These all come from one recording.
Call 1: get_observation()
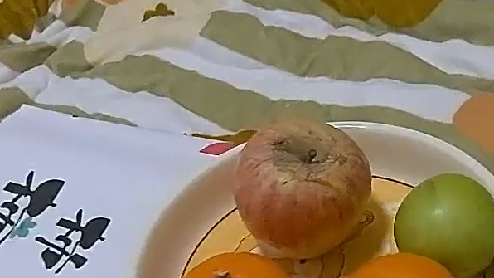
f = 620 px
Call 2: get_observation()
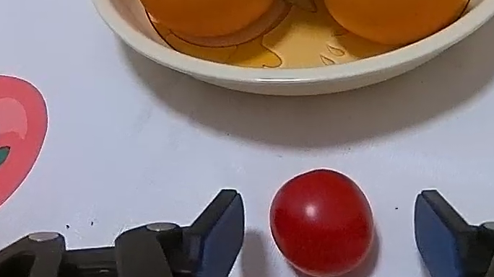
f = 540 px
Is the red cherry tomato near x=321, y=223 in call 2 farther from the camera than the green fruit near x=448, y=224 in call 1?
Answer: No.
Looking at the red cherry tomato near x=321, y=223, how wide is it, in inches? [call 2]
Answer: 1.2 in.
